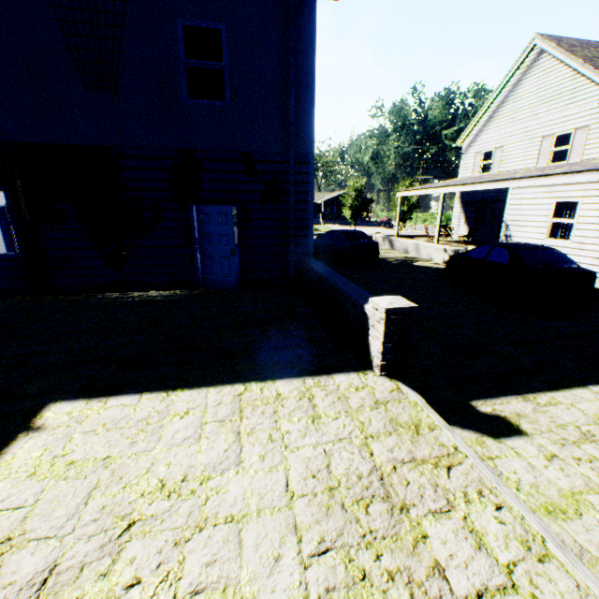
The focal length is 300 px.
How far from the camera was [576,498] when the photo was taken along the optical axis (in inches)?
105

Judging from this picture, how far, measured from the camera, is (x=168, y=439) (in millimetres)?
2871

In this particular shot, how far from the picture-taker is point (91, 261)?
7.52 meters

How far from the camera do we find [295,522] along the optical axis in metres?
2.12

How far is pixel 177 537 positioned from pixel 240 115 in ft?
26.3

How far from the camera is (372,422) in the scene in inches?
123

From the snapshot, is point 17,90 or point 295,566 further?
point 17,90

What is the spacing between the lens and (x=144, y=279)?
25.8ft

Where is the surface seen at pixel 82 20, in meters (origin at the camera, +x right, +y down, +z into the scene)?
(-4.48, -5.78, 6.19)

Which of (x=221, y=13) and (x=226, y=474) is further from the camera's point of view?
(x=221, y=13)

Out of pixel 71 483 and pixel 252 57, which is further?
pixel 252 57

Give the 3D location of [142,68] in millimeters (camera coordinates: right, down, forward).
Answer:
(-3470, -5106, 6629)

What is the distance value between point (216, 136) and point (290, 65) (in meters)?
2.38

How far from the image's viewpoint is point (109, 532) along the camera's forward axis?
2047mm

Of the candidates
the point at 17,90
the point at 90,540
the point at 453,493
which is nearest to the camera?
the point at 90,540

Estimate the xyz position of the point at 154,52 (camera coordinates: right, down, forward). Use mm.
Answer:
(-3182, -5426, 6590)

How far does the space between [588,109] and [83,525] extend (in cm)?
2253

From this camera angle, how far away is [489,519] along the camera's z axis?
84.3 inches

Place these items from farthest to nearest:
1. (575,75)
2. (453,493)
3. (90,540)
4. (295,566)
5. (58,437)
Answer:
(575,75), (58,437), (453,493), (90,540), (295,566)

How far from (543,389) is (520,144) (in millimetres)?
19642

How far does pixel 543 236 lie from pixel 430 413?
491 inches

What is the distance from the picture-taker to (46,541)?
1986mm

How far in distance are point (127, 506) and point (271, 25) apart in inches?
359
